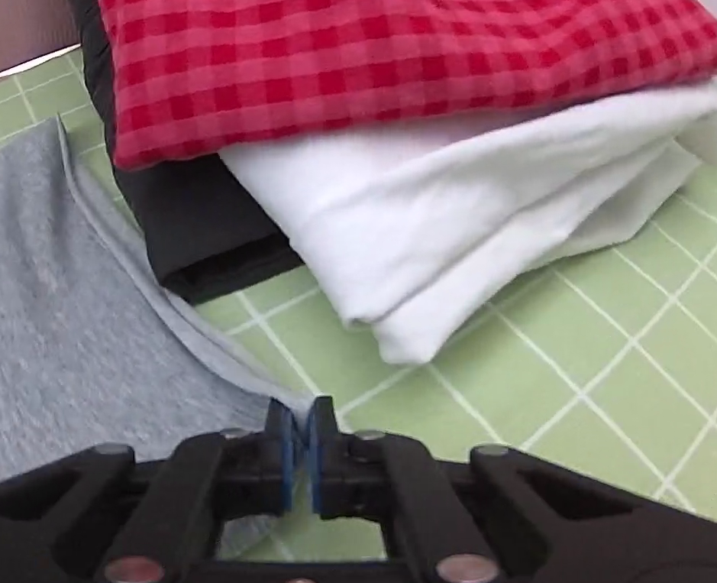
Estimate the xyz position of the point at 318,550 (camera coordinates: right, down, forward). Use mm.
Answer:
(-10, 72, 147)

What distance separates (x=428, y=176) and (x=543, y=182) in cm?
4.9

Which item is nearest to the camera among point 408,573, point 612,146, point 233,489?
point 408,573

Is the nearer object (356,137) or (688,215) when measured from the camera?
(356,137)

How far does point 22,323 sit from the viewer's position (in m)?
0.191

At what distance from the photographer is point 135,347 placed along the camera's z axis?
19.1 cm

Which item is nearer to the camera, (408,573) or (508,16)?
(408,573)

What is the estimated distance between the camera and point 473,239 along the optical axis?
0.179 m

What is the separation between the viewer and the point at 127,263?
8.45 inches

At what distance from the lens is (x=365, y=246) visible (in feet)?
0.543

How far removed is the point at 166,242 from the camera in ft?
0.643

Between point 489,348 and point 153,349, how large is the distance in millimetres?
121

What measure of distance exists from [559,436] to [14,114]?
1.074ft

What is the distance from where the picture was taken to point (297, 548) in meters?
0.145

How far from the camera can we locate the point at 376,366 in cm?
19.6

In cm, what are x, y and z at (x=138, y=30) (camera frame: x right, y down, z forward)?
(-7.2, -8.7, 16.5)

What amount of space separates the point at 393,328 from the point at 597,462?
0.287 feet

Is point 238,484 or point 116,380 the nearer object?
point 238,484

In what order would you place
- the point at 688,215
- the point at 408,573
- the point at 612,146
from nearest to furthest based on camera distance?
1. the point at 408,573
2. the point at 612,146
3. the point at 688,215

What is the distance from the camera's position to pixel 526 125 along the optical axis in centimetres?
17.5

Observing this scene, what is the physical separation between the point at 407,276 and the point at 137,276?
0.360 feet

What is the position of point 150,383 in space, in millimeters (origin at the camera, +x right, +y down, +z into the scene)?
(-70, 32, 182)

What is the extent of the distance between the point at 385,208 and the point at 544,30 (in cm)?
9.4
